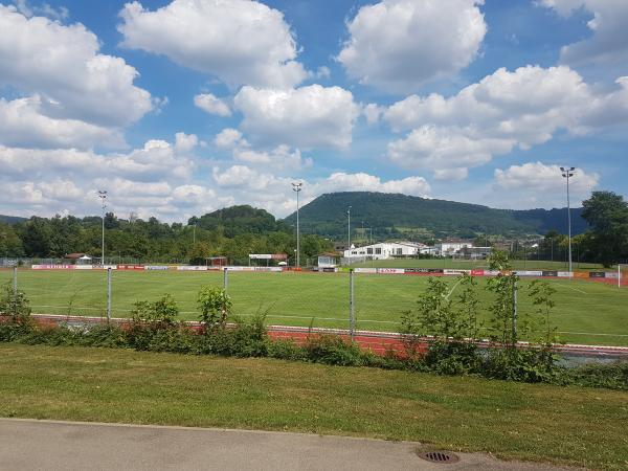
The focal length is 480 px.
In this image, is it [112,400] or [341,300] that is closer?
[112,400]

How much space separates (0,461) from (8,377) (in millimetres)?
4184

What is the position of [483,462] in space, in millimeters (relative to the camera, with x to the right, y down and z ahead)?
(1896, 2541, 5430)

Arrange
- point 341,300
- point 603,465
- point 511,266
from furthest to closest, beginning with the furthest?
point 341,300 → point 511,266 → point 603,465

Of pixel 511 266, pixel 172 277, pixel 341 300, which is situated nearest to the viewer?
pixel 511 266

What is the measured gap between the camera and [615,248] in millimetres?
77250

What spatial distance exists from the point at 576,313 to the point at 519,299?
5170 mm

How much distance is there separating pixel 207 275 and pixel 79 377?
139 ft

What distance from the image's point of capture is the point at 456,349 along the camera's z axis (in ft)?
32.0

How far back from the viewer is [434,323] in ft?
32.1

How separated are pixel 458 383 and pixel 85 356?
8113 mm

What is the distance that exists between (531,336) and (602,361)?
151cm

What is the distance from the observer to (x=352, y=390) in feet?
27.1

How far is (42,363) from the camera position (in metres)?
10.1

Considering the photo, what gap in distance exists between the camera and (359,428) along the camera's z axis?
20.9ft

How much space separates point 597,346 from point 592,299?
1728 cm

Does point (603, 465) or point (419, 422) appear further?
point (419, 422)

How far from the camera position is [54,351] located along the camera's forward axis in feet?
37.7

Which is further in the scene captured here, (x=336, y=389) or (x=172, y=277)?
(x=172, y=277)

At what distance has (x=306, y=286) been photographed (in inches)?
1433

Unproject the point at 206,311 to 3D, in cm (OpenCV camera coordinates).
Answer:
(-257, 182, 1162)

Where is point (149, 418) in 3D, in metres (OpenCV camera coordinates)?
(-2.26, 2.50, 6.63)

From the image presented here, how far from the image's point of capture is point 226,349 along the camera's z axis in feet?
36.6
